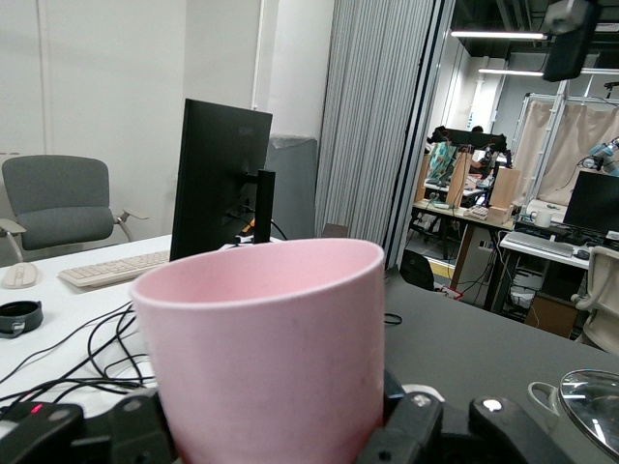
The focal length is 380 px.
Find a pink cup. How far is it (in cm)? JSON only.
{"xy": [263, 333], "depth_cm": 7.8}
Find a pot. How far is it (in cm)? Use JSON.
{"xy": [578, 410], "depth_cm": 48.0}
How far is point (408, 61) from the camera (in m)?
2.178
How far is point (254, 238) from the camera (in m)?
0.934
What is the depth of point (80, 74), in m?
1.927
